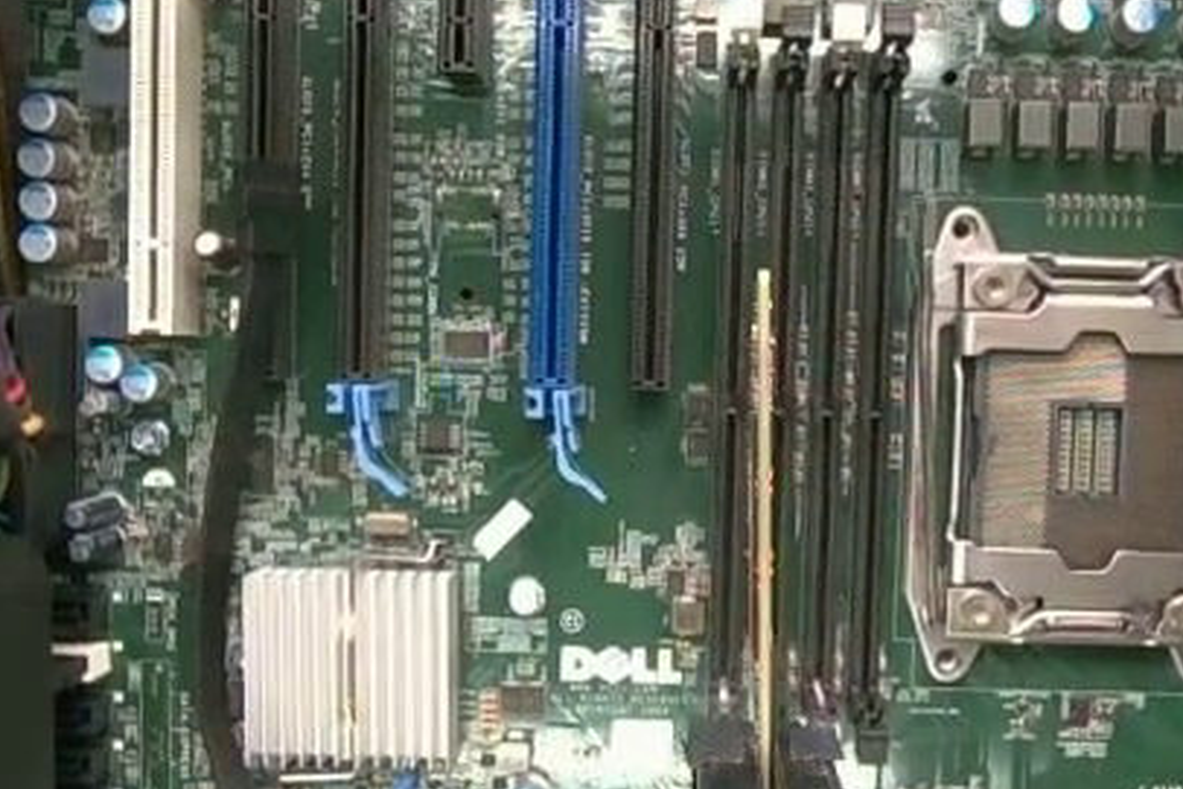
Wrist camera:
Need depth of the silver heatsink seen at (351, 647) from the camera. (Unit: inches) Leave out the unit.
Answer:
9.6
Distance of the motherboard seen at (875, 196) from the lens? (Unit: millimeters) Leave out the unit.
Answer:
246
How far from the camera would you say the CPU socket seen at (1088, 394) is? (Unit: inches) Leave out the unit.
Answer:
9.7
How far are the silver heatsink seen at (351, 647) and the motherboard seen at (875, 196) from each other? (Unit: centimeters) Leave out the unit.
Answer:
14.8
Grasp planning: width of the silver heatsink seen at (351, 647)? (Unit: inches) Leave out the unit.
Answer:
1.8
